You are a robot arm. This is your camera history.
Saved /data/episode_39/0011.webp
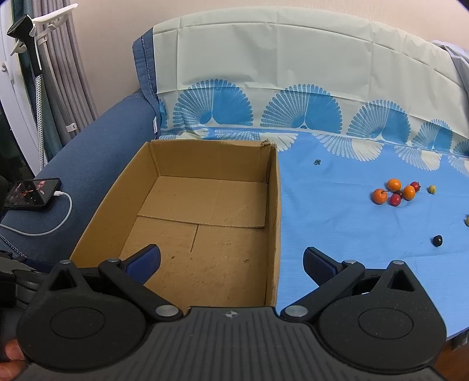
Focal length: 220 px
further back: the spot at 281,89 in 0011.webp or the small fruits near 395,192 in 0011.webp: the spot at 281,89 in 0011.webp
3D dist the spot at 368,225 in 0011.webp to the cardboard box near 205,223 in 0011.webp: 35.3 cm
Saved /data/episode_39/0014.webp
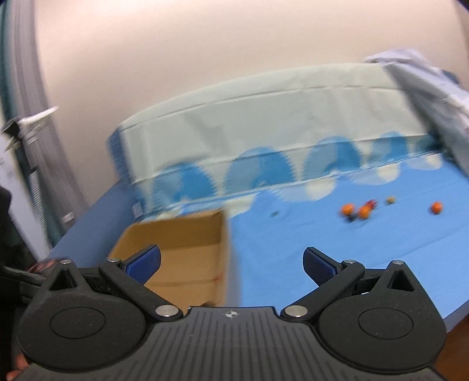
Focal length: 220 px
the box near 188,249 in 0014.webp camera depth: 59.5 cm
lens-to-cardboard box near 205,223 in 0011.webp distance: 42.3 cm
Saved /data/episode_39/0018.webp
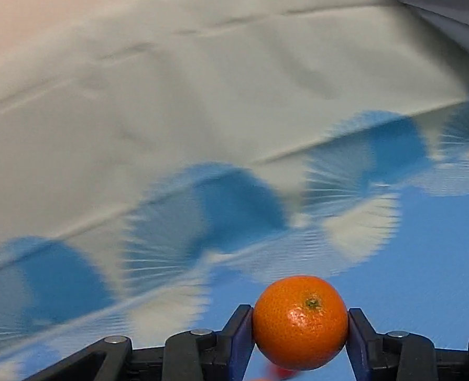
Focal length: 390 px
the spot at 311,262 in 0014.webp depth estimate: 11.9 cm
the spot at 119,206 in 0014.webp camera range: 72.8 cm
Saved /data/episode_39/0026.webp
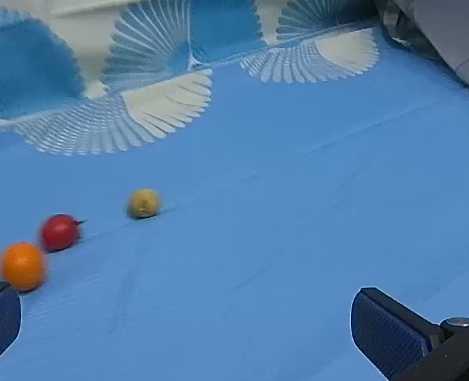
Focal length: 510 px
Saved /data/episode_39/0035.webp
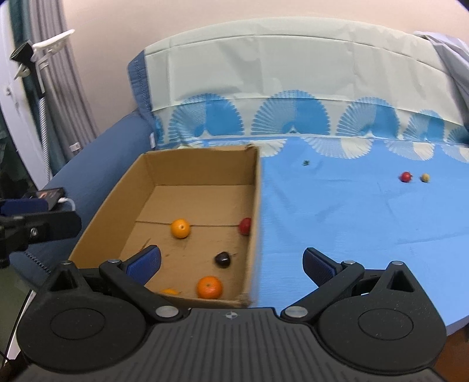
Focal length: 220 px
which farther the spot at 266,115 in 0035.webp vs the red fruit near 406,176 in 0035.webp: the spot at 266,115 in 0035.webp
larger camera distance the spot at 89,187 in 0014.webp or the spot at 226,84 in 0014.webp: the spot at 89,187 in 0014.webp
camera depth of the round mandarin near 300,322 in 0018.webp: 11.4 cm
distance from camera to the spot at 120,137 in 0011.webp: 51.6 cm
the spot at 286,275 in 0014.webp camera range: 47.2 cm
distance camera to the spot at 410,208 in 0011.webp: 43.1 cm
